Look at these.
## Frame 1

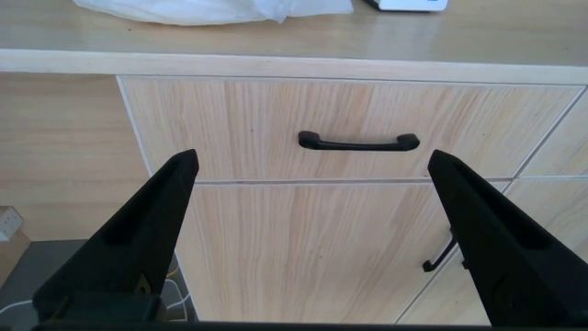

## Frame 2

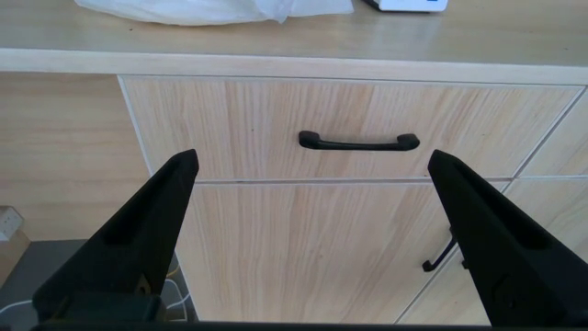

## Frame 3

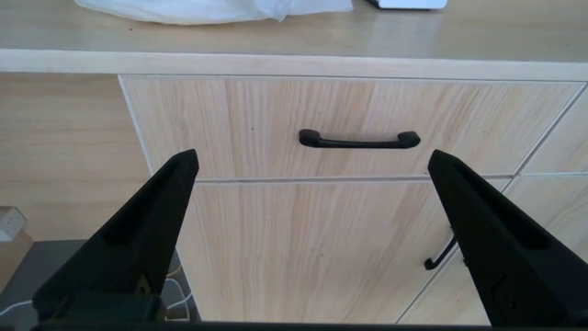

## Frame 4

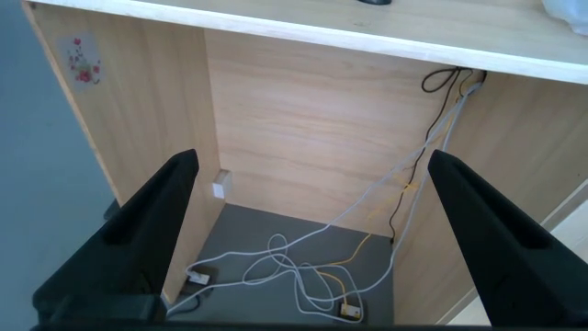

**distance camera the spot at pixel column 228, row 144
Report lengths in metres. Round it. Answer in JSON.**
{"value_m": 1.13}

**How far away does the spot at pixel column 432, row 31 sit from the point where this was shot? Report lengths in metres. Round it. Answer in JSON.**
{"value_m": 0.34}

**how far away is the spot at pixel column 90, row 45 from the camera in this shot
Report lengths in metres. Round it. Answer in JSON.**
{"value_m": 0.50}

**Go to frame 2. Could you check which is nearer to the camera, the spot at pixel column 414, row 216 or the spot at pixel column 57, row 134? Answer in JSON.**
{"value": "spot at pixel column 414, row 216"}

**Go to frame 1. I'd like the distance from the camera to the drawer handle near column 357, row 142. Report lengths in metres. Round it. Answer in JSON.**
{"value_m": 0.32}

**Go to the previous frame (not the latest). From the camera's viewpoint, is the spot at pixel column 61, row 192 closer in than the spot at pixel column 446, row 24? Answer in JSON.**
{"value": false}

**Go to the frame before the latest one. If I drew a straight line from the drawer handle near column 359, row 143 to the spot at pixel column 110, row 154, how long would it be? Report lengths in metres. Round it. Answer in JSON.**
{"value_m": 0.90}

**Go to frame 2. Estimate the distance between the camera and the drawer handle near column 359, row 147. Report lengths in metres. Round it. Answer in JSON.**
{"value_m": 0.31}

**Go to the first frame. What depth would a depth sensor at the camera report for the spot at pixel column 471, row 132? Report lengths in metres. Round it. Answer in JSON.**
{"value_m": 0.32}

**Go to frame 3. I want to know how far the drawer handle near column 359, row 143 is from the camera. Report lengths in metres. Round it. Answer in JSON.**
{"value_m": 0.30}

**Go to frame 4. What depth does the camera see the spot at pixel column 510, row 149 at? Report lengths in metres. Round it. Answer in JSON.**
{"value_m": 0.61}

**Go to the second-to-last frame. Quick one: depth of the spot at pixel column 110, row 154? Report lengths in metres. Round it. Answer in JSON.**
{"value_m": 0.93}

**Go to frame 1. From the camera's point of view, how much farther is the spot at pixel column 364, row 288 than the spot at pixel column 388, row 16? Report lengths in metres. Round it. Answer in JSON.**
{"value_m": 0.21}

